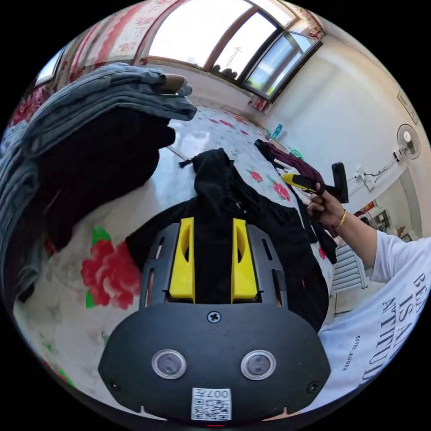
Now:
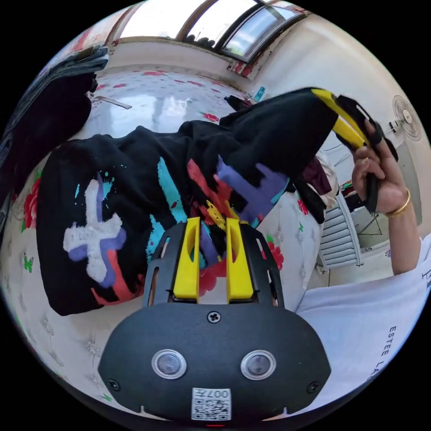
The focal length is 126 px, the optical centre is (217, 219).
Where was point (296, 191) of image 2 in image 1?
[317, 241]
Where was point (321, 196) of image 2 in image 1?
[334, 238]
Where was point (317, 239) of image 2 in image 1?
[330, 277]
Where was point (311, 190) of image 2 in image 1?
[327, 235]
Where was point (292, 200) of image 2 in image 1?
[314, 248]
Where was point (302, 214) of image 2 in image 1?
[321, 259]
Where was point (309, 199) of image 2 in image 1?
[326, 245]
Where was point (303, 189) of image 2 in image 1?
[322, 237]
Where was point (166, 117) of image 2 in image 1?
hidden
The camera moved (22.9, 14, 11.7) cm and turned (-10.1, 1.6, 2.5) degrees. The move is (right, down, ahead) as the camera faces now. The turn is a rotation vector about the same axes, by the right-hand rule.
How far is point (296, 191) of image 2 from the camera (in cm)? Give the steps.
In image 1: (317, 241)
Lens distortion: too large to triangulate
Depth: about 60.5 cm
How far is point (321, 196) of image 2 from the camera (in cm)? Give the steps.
In image 1: (334, 238)
Lens distortion: too large to triangulate
Depth: about 69.9 cm
